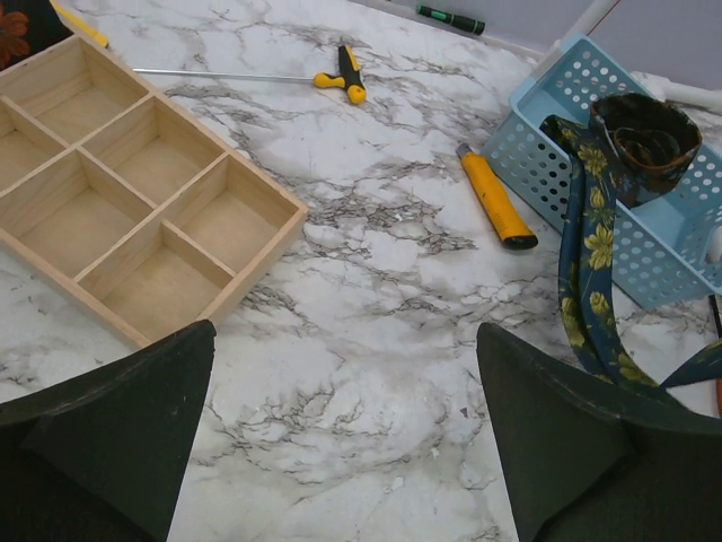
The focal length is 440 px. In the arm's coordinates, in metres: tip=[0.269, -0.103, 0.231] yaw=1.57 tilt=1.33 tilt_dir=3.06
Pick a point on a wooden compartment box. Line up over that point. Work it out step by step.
Wooden compartment box: pixel (129, 203)
Spot straight below the gripper: (263, 418)
Offset right in the picture ≈ -0.120 m
Offset up in the picture ≈ 0.147 m
Picture right, in the arm's axes = (cos(yaw), sin(yaw)) = (cos(1.57), sin(1.57)) = (0.001, 1.000)
Picture up, in the arm's axes = (-sin(yaw), cos(yaw)) = (-1.000, 0.001)
Move = offset right × picture right + offset up × picture up = -0.120 × (0.001, 1.000) + 0.147 × (-1.000, 0.001) = (-0.147, -0.120) m
Goal = tip + move = (0.269, -0.103) + (-0.147, -0.120) = (0.122, -0.223) m
Length of the move = √((-0.147)² + (-0.120)²) = 0.190 m
Lined up already (within 0.02 m)? 0.190 ≥ 0.02, so no
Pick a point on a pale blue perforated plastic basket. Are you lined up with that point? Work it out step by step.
Pale blue perforated plastic basket: pixel (668, 265)
Spot straight below the gripper: (263, 418)
Offset right in the picture ≈ 0.383 m
Offset up in the picture ≈ 0.155 m
Picture right, in the arm's axes = (cos(yaw), sin(yaw)) = (cos(1.57), sin(1.57)) = (0.001, 1.000)
Picture up, in the arm's axes = (-sin(yaw), cos(yaw)) = (-1.000, 0.001)
Move = offset right × picture right + offset up × picture up = 0.383 × (0.001, 1.000) + 0.155 × (-1.000, 0.001) = (-0.155, 0.383) m
Goal = tip + move = (0.269, -0.103) + (-0.155, 0.383) = (0.114, 0.280) m
Length of the move = √((-0.155)² + 0.383²) = 0.413 m
Lined up (within 0.02 m)? 0.413 ≥ 0.02, so no
